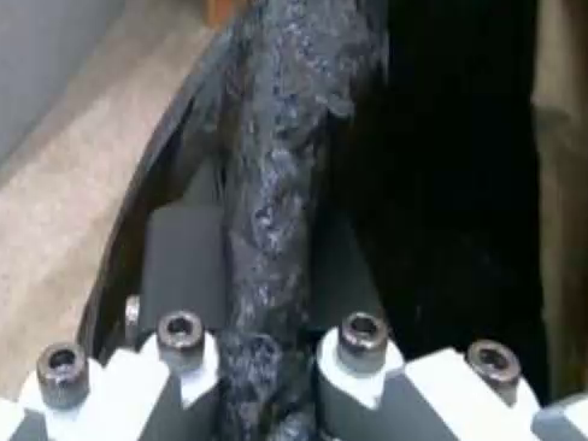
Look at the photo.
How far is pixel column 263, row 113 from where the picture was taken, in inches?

3.9 inches, roughly.

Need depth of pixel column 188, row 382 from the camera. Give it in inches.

It's 3.5 inches away.

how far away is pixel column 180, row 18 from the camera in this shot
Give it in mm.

Around 973 millimeters.

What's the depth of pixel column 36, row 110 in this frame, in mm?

Roughly 716 millimeters from the viewpoint.

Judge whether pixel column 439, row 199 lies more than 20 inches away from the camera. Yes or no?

no

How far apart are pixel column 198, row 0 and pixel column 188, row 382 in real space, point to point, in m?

Looks like 1.004 meters.

